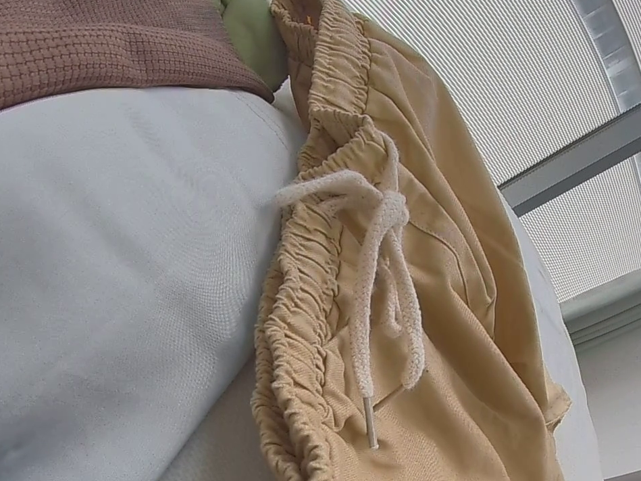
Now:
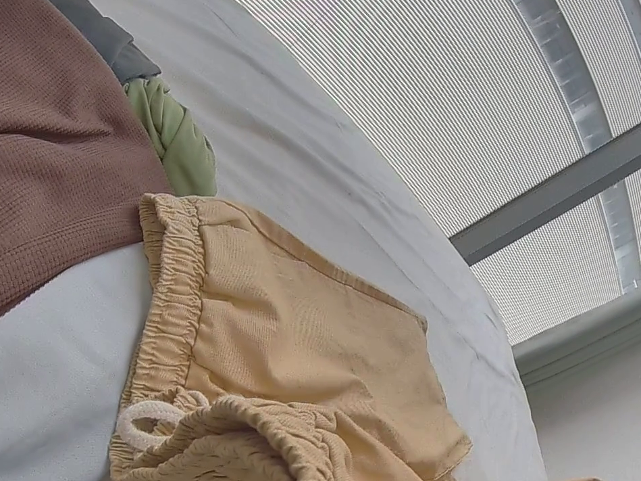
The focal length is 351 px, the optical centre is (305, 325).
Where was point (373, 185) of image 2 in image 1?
hidden
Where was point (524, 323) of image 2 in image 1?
[555, 287]
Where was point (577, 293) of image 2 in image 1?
[609, 258]
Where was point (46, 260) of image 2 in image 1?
[42, 66]
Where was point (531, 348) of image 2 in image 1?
[563, 314]
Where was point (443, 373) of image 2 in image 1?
hidden
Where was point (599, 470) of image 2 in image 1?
[629, 441]
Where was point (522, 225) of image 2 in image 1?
[558, 183]
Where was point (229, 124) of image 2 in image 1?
hidden
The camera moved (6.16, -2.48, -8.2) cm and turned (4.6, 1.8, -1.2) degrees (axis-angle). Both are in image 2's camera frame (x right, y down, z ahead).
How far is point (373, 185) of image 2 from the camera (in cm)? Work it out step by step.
Same point in image 1: hidden, so can't triangulate
Depth ≈ 76.4 cm
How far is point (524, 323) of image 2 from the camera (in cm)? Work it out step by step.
Same point in image 1: (555, 287)
Lens distortion: too large to triangulate
Depth ≈ 169.2 cm
